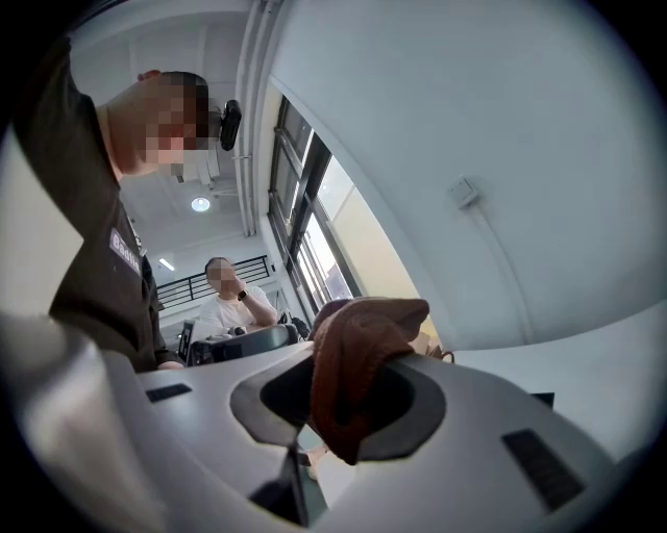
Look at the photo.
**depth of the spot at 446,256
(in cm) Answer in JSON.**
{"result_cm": 51}

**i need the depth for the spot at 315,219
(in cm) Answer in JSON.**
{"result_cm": 198}

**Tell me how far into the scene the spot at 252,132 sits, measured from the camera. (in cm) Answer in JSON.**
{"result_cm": 234}

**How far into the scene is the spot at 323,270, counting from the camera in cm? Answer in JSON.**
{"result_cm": 214}

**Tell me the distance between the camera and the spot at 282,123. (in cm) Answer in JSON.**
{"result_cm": 231}

